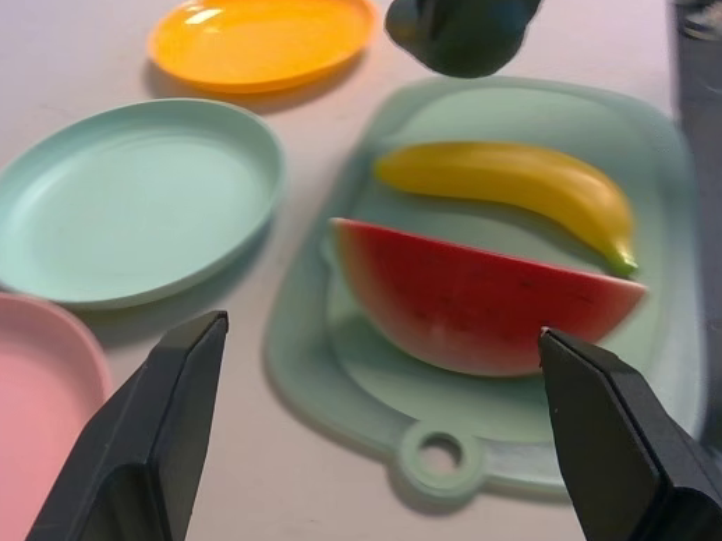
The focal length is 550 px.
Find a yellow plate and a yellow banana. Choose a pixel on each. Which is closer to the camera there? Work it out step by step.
Yellow plate: at (261, 35), depth ≈ 53.0 cm
Yellow banana: at (547, 181), depth ≈ 32.4 cm
Depths: 32.4 < 53.0
Closer to the camera: yellow banana
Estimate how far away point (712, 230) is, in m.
1.46
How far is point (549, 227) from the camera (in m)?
0.33
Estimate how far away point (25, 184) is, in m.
0.38
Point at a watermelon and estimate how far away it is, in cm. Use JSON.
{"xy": [466, 308], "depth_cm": 23.9}
